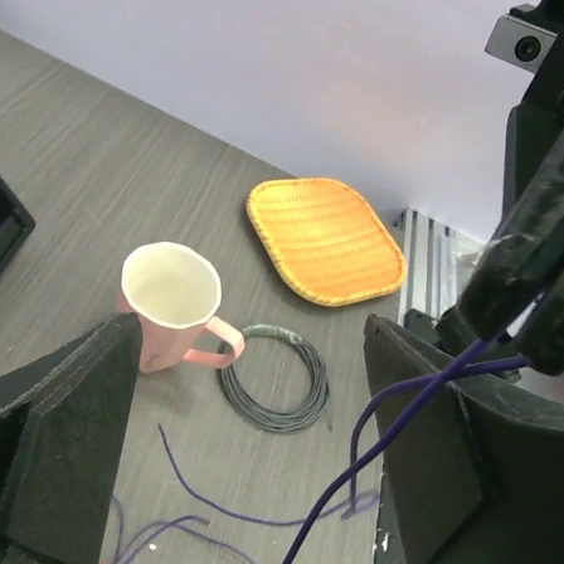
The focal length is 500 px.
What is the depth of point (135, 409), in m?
0.441
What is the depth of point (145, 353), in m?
0.413
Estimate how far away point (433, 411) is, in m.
0.087
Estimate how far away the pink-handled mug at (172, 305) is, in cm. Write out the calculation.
Real size ~ 11.6 cm
Endpoints: (149, 244), (194, 362)
Apparent size = sqrt((194 - 149)**2 + (362 - 244)**2) = 126 px
Distance = focal length * real size / apparent size = 500 * 11.6 / 126 = 46.0 cm
